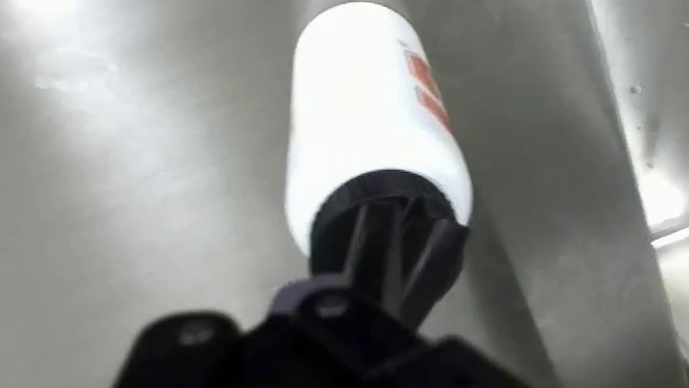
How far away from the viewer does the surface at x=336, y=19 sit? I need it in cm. Around 50.1 cm
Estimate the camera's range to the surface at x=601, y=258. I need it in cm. Around 63.2 cm
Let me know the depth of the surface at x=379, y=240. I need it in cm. Around 13.9 cm
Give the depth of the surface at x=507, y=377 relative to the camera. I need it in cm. Around 9.1 cm
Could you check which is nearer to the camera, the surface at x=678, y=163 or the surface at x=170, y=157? The surface at x=170, y=157
